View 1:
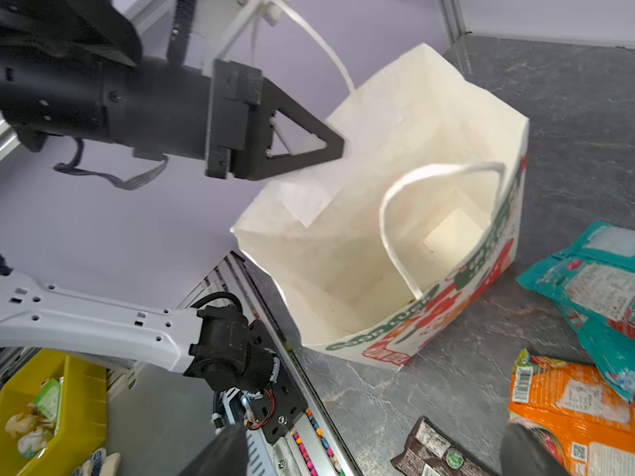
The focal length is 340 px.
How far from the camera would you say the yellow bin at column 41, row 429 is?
76.9 cm
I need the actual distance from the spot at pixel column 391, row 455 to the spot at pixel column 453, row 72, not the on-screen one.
38.2 cm
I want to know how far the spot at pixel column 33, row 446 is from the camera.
75.0 cm
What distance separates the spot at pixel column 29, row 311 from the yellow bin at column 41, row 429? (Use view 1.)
54.2 cm
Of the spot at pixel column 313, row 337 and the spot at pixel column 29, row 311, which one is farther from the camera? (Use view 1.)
the spot at pixel column 29, row 311
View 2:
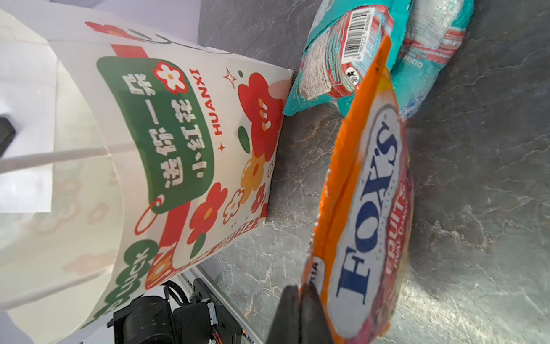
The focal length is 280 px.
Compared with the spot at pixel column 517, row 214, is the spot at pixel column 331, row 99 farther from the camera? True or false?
true
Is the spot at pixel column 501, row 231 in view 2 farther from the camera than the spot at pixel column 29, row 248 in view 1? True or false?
false
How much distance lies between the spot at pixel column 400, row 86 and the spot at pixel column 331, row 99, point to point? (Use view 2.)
5.7 cm
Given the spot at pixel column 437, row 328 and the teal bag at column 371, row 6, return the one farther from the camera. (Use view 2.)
the spot at pixel column 437, row 328
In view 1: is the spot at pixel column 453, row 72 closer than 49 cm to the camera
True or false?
true
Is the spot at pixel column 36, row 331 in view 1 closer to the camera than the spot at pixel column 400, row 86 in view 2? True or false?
false
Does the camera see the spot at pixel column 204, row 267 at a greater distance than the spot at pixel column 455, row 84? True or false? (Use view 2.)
true
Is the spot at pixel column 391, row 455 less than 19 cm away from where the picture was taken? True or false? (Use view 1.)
false
